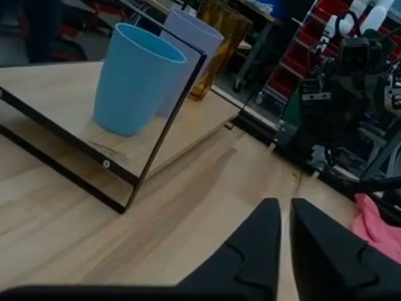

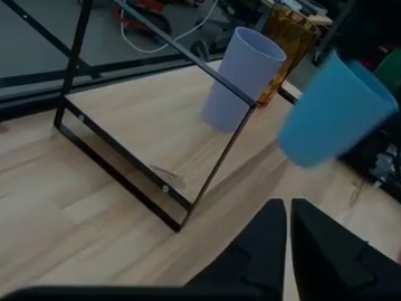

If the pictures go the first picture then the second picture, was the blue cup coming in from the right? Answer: no
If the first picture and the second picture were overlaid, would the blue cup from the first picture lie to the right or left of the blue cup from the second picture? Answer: left
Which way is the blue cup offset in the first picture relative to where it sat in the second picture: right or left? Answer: left
